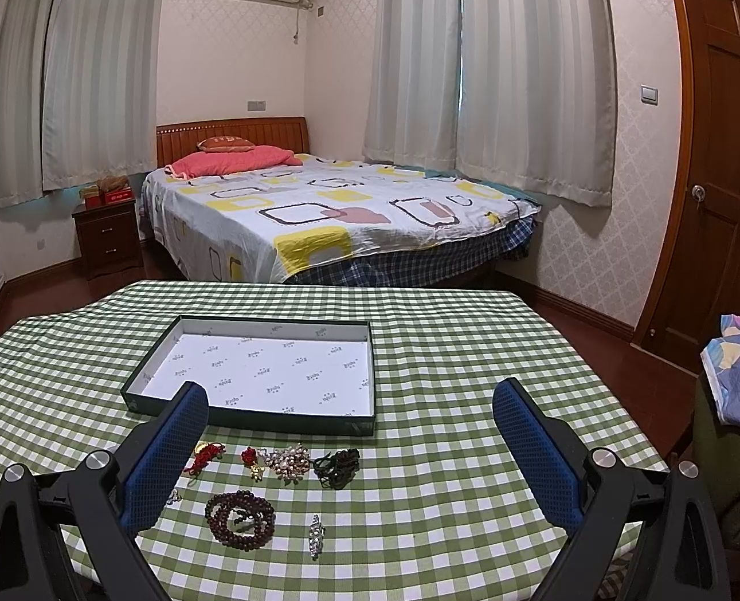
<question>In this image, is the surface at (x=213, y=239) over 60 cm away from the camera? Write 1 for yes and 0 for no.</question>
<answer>1</answer>
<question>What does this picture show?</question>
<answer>It shows a robot gripper over a checked tablecloth with an open box and assorted jewelry, in a bedroom with a bed behind the table.</answer>
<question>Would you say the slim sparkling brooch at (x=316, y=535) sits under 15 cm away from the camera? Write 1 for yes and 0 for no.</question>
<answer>0</answer>
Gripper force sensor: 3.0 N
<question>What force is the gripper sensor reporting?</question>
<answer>3.0 N</answer>
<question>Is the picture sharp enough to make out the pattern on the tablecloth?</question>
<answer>Yes, the checked pattern on the tablecloth is clearly visible.</answer>
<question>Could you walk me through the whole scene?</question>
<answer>A table with a green and white checked cloth holds an open, shallow box and several pieces of jewelry, with two dark gripper fingers reaching in from the sides. Behind it is a bed with a patterned white cover and a wooden headboard, next to a small nightstand. Pale curtains hang along the walls, and a brown wooden door is on the right.</answer>
